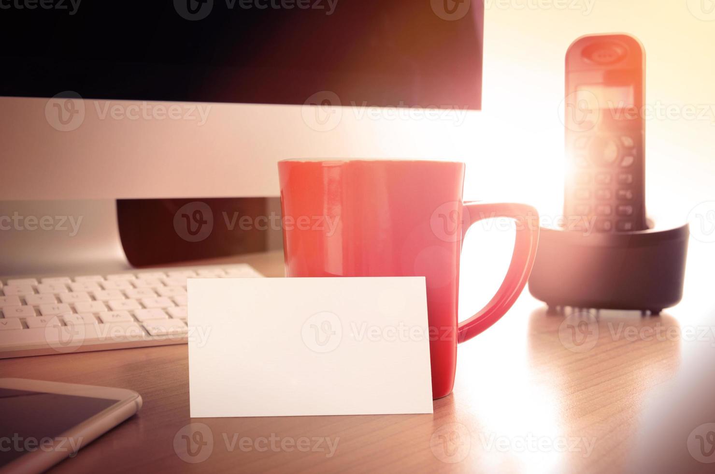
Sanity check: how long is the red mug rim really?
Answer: 7.2 cm
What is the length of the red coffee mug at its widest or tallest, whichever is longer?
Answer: 10.6 cm
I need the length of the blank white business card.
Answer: 9.4 cm
